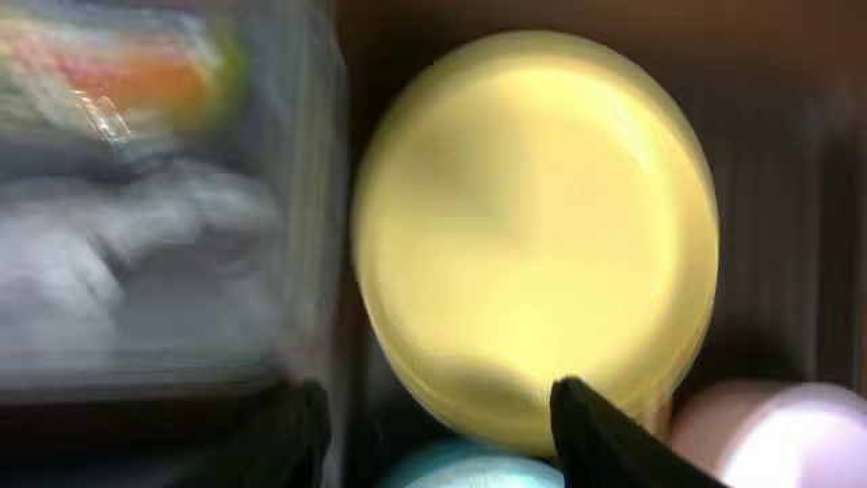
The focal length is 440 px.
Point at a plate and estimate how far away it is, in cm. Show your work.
Pixel: (534, 232)
Endpoints: (354, 244), (718, 244)
Apparent size = 718 - 354 = 364 px
Physical size: about 18.3 cm
Depth = focal length * physical size / apparent size = 440 * 18.3 / 364 = 22.1 cm
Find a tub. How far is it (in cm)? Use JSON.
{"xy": [161, 271], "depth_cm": 18.6}
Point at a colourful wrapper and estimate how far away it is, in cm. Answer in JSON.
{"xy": [129, 68], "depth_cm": 18.2}
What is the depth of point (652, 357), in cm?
22.2
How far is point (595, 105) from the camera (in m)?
0.226
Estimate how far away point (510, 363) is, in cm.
21.7
